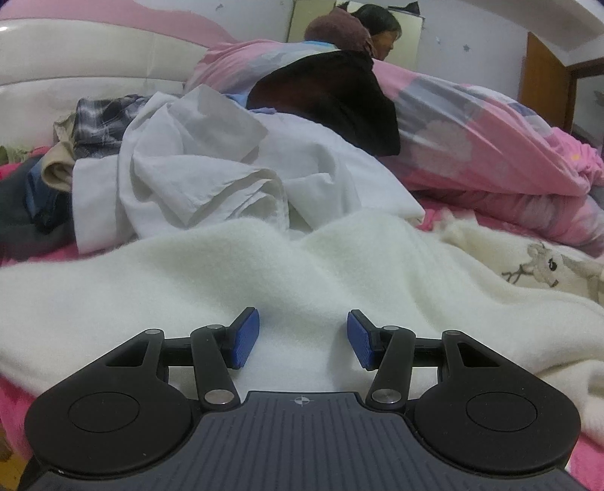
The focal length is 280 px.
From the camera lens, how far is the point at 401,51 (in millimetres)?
1677

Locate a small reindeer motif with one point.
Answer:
(544, 266)

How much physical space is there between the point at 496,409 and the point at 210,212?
0.199 metres

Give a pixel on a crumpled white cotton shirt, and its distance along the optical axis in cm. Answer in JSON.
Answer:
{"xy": [211, 166], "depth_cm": 21.2}

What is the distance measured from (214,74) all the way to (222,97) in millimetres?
432

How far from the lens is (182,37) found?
2.734 ft

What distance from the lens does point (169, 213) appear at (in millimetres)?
188

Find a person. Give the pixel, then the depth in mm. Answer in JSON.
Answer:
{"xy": [362, 34], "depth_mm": 705}

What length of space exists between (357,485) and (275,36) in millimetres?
2218

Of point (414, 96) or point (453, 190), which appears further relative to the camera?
point (453, 190)

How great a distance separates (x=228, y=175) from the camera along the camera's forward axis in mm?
211

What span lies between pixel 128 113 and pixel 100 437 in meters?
0.289

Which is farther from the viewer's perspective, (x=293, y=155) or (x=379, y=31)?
(x=379, y=31)

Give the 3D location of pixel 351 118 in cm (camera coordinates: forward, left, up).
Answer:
(45.2, -8.3, 22.7)

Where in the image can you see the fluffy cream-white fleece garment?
(234, 279)

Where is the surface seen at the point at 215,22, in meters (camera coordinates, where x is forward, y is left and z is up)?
(1.034, 0.448, 1.142)

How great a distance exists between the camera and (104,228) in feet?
0.578

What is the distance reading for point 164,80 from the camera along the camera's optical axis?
0.813 meters

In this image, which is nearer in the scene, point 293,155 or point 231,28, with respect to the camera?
point 293,155

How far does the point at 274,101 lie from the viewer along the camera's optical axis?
43.0 centimetres

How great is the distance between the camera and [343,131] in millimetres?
451

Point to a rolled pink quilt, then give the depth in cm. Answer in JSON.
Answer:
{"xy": [471, 139], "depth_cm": 44.2}
